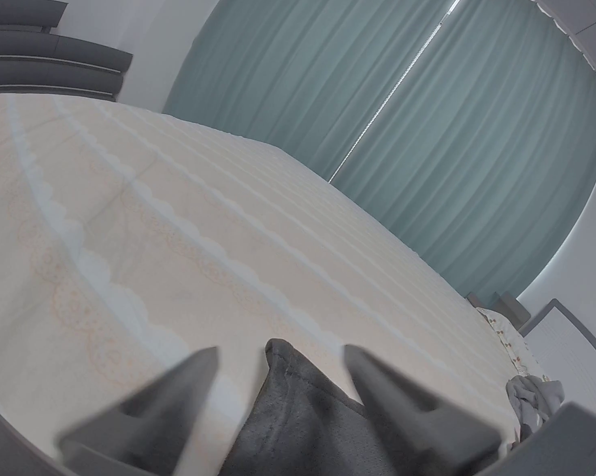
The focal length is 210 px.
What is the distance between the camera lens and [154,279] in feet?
0.33

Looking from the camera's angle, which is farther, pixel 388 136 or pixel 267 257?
pixel 388 136

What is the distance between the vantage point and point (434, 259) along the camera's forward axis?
4.284 ft

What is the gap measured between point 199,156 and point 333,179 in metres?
1.16

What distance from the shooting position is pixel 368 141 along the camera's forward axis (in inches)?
48.44

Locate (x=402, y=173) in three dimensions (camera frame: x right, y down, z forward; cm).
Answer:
(65.5, -40.4, 122.2)

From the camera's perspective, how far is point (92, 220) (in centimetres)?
9.7

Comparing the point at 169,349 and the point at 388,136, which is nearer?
the point at 169,349

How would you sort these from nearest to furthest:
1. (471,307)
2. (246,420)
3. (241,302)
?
(246,420) < (241,302) < (471,307)

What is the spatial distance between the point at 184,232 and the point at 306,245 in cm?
14.9

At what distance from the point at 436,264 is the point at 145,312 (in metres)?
1.61

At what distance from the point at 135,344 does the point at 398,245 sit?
0.87 m

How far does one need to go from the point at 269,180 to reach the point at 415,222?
1188 mm

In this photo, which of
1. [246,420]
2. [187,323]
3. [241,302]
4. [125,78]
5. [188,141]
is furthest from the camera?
[125,78]

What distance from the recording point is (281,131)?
137.2 centimetres

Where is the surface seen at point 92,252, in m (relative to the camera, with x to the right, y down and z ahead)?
(-0.112, 0.007, 0.084)

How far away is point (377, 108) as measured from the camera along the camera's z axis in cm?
115.8

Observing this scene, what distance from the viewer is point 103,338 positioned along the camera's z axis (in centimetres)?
6.1

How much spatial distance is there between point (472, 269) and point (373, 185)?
3.080 ft

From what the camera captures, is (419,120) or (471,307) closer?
(471,307)

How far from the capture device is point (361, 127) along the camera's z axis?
4.000ft

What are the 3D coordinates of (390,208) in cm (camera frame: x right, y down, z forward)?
(59.8, -18.8, 129.9)

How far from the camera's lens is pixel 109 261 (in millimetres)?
88
